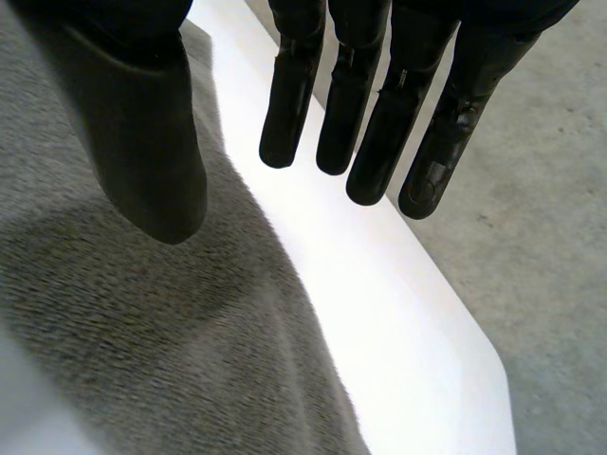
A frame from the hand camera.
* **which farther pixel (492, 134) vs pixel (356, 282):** Pixel (492, 134)
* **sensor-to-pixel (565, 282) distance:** 22.8 inches
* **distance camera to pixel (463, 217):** 24.3 inches
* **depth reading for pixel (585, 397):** 24.2 inches
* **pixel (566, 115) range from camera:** 20.5 inches
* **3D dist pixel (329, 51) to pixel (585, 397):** 28.3 inches
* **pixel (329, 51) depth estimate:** 24.9 inches
